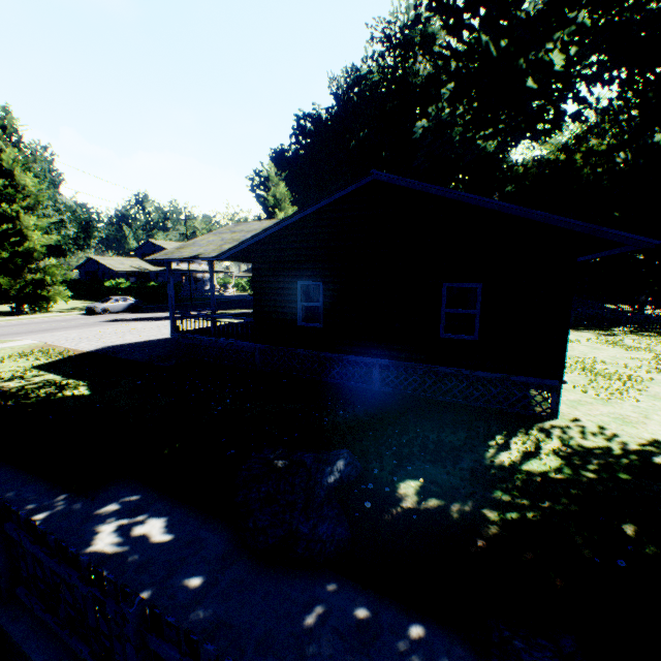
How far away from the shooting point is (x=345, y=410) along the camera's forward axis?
936cm

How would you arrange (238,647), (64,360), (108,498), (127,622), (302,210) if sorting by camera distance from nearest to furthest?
(127,622) → (238,647) → (108,498) → (302,210) → (64,360)

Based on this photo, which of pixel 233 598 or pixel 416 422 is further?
pixel 416 422

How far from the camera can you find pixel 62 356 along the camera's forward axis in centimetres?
1526

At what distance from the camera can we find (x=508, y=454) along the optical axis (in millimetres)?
7059

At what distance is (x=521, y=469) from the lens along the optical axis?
646 centimetres

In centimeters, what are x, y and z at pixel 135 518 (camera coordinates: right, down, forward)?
(-385, 373, 654)

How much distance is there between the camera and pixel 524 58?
10.7 m

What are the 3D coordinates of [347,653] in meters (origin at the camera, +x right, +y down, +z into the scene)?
(0.22, 4.12, 4.22)

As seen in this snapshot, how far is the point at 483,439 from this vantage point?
25.3ft

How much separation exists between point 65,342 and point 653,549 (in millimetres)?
24193

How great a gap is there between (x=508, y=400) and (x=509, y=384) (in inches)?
48.3

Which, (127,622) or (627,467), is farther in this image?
(627,467)

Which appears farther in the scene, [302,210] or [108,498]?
[302,210]

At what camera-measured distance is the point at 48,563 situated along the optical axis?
3.17 m

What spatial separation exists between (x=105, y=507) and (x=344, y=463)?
16.7ft

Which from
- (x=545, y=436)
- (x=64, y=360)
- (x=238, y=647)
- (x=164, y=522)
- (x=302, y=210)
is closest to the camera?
(x=238, y=647)

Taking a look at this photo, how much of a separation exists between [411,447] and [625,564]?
12.0 feet

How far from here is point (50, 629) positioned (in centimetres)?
350

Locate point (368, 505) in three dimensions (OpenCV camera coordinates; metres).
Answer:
(0.62, 2.88, 5.43)

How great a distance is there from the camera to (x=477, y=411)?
9.31 meters

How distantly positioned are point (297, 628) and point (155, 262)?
65.6m

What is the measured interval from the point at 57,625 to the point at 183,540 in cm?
283
